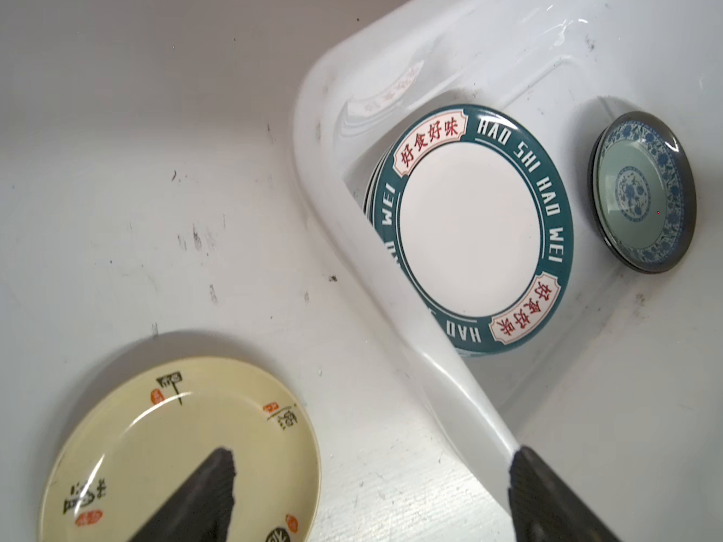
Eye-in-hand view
Q1. With columns numbered from the right edge, is the column shift that would bring the white plastic bin @ (674, 389) to the centre positive or negative?
A1. positive

Q2. Should a rope on the pale yellow plate @ (201, 405) be pulled rightwards to centre it in the frame?
A2. yes

